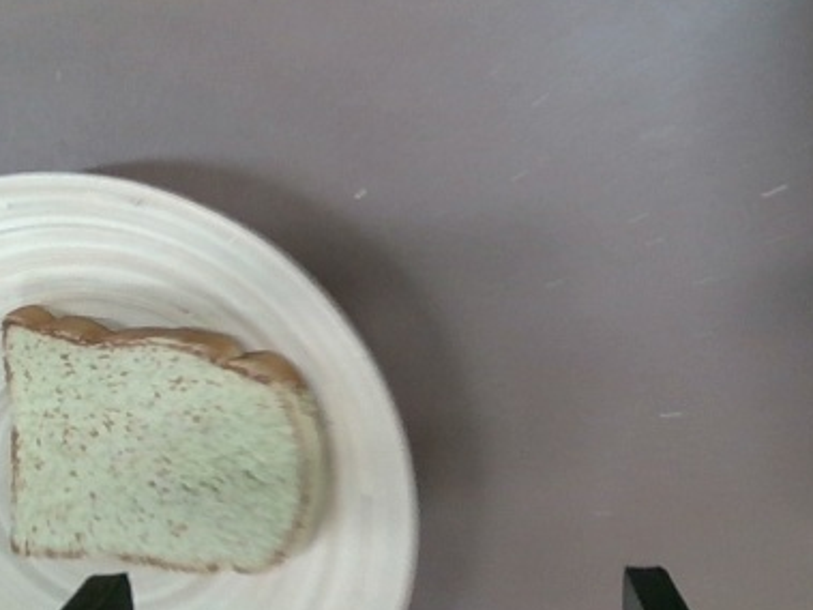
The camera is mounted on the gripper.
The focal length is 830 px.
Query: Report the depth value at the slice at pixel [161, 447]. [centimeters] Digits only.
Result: 37.2
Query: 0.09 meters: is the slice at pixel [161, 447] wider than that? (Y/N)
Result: Y
